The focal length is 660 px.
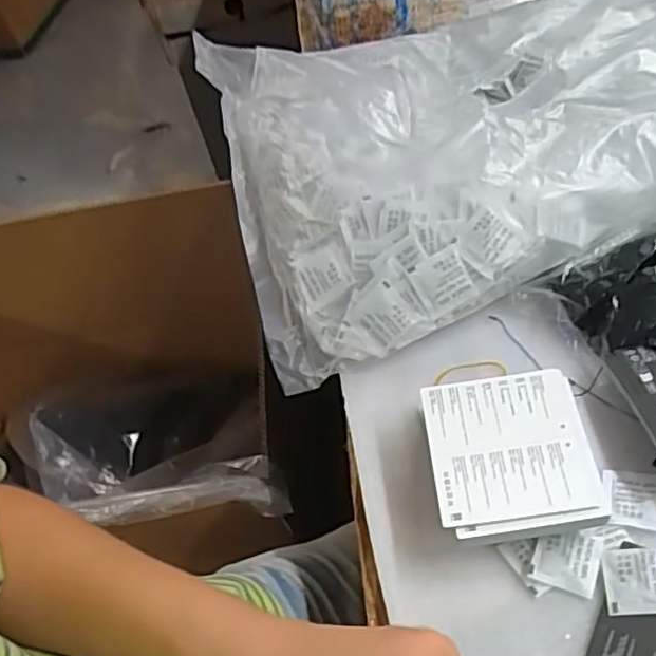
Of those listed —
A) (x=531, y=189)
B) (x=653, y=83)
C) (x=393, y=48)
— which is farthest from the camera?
(x=393, y=48)

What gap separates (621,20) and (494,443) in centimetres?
49.7

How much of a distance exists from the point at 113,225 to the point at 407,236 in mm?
666

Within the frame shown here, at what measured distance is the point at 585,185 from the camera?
1.594 feet

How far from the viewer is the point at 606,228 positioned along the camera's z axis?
50.2cm

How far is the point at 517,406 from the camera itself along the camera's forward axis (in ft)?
1.34

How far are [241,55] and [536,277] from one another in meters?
0.37

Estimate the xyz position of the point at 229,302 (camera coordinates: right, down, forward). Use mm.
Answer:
(-148, -30, 1097)

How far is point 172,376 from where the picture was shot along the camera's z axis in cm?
117.4

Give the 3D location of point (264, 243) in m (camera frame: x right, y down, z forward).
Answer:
(-0.047, -0.063, 0.568)

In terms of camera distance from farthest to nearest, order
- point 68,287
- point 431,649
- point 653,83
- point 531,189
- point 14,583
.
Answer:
point 68,287, point 653,83, point 531,189, point 14,583, point 431,649

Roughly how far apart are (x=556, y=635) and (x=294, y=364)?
264 millimetres

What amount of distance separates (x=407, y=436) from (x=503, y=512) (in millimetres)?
105

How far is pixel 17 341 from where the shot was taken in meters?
1.15

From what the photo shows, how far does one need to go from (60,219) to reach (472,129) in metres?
0.71

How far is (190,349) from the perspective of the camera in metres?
1.15

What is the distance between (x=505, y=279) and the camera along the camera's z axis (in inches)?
19.29

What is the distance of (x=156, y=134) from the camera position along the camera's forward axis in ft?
7.39

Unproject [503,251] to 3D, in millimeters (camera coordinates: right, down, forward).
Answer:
(130, -52, 483)

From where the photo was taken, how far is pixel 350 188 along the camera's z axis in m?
0.52

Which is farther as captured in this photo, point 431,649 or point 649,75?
point 649,75

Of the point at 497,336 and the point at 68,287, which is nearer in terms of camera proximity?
the point at 497,336

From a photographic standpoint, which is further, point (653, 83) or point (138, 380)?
point (138, 380)
